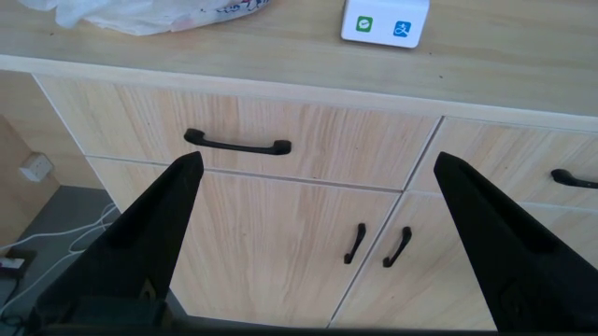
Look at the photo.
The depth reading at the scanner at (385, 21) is 36.5 cm.
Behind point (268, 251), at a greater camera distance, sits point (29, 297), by 50.0 cm.
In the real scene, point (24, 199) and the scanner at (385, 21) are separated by 144.0 cm, point to point.
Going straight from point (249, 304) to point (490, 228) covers 84.5 cm.
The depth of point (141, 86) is 33.0 cm.
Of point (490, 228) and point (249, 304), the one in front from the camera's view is point (490, 228).
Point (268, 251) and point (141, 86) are 37.1 cm apart.
